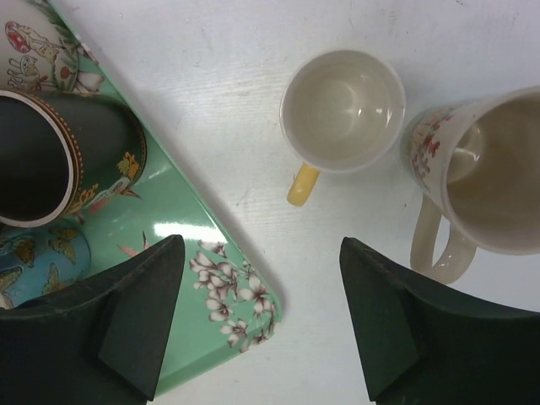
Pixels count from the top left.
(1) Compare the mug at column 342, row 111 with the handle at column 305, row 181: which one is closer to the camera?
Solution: the handle
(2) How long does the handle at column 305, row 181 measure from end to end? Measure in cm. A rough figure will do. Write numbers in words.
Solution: three centimetres
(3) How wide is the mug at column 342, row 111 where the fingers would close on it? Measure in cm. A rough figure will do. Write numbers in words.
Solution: eight centimetres
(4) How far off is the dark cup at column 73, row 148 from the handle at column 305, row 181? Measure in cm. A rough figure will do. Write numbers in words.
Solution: seventeen centimetres
